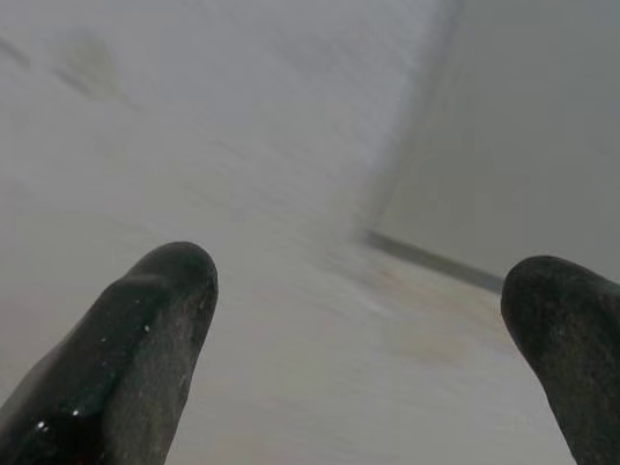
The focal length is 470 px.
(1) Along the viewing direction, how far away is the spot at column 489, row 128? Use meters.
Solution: 0.201
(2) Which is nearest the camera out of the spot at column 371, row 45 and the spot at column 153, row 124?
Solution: spot at column 371, row 45
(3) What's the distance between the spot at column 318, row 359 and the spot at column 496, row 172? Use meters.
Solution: 0.139
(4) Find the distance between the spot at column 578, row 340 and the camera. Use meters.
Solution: 0.074
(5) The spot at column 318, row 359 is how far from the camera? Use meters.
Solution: 0.263
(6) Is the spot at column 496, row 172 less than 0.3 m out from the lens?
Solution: Yes
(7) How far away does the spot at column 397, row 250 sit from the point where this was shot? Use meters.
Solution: 0.231
